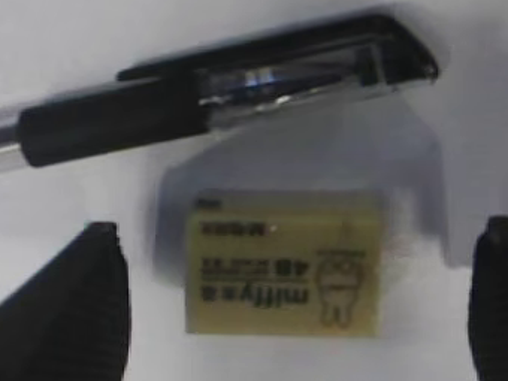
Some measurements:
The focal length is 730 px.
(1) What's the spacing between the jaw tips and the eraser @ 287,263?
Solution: about 4 mm
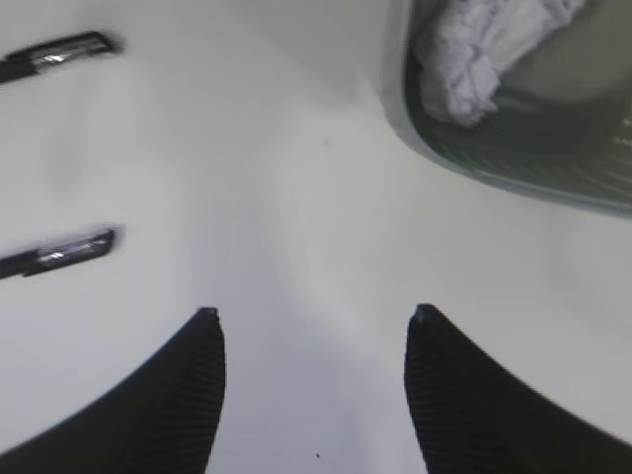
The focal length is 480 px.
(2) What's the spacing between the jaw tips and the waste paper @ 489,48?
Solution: about 157 mm
